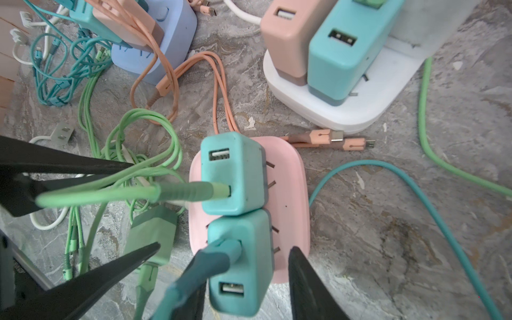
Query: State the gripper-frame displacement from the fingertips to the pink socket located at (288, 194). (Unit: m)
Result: right: 0.032; up: 0.011; forward: 0.036
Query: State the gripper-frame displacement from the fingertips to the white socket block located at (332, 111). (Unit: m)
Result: right: 0.062; up: 0.059; forward: 0.060
